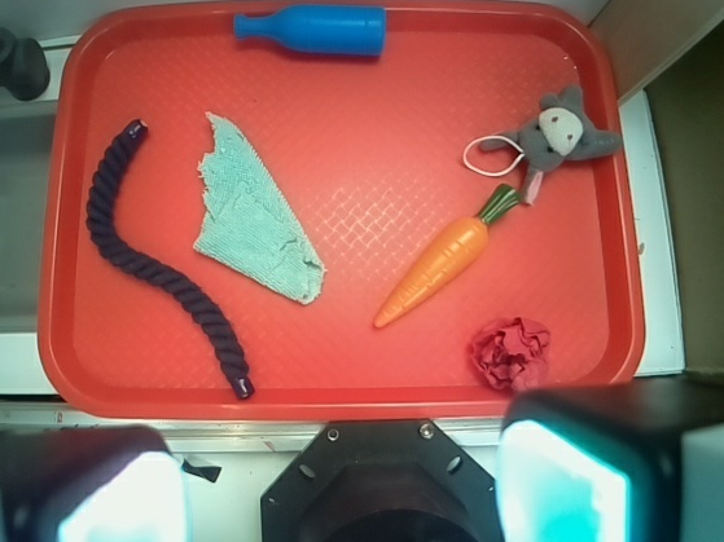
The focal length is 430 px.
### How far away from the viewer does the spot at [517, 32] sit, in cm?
32.2 centimeters

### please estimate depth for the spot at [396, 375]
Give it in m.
0.285 meters

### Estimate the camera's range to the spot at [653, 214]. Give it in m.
0.312 meters

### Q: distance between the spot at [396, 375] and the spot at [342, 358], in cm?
3.8 centimeters

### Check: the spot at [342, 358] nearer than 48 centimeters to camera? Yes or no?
Yes

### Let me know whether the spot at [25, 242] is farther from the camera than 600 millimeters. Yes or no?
No

